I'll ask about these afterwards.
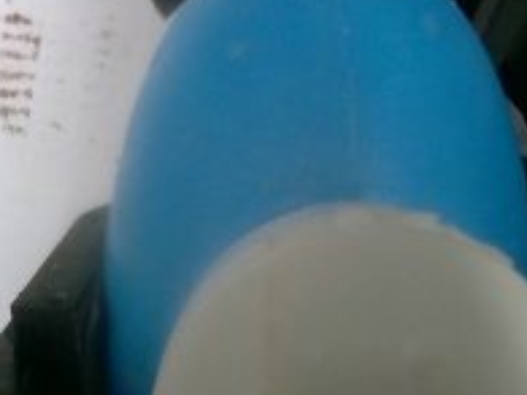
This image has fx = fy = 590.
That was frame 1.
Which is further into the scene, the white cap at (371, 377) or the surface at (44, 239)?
surface at (44, 239)
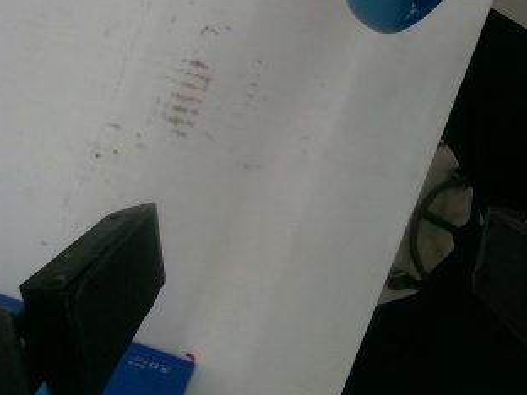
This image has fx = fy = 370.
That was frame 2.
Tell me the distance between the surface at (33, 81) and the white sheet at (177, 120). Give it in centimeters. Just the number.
13.7
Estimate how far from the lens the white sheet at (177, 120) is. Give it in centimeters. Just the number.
34.5
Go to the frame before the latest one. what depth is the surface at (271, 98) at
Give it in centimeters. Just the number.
7.2
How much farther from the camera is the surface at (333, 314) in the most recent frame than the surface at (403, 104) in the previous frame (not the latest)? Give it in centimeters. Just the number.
27.6
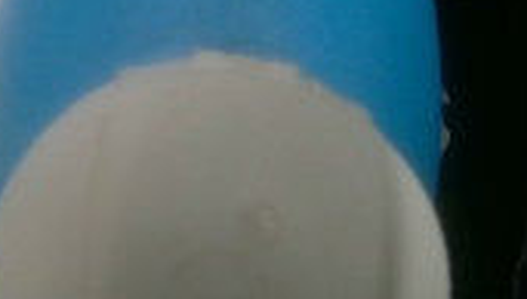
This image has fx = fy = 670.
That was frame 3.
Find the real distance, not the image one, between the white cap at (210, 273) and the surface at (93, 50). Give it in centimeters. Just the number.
2.4
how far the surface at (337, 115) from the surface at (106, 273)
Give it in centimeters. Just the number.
2.3
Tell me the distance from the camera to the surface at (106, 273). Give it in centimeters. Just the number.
5.4
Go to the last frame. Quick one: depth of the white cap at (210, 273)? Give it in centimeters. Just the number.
5.4
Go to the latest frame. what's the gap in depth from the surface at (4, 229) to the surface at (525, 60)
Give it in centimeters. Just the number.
41.1
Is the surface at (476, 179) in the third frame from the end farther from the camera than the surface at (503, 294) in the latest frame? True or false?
false
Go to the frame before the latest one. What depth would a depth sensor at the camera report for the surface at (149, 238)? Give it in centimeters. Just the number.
9.3
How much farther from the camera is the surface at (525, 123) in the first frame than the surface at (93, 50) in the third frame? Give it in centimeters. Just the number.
41.3
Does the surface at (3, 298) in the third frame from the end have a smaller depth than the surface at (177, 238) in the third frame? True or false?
false
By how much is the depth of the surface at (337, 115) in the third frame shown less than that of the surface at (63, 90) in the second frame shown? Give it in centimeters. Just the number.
28.8
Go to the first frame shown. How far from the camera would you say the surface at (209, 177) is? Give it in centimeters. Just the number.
7.1
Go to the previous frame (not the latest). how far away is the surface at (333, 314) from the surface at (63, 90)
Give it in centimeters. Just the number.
32.8
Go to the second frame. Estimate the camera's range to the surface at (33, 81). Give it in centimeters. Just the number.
34.5
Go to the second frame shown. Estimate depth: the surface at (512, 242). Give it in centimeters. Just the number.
7.1
